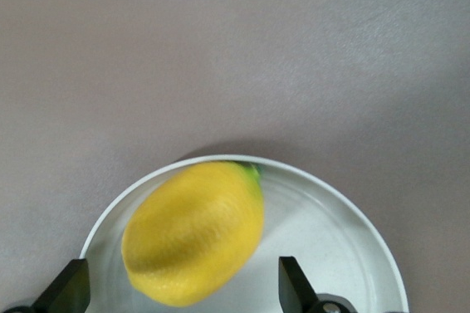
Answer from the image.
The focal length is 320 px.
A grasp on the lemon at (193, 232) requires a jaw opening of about 0.056 m.
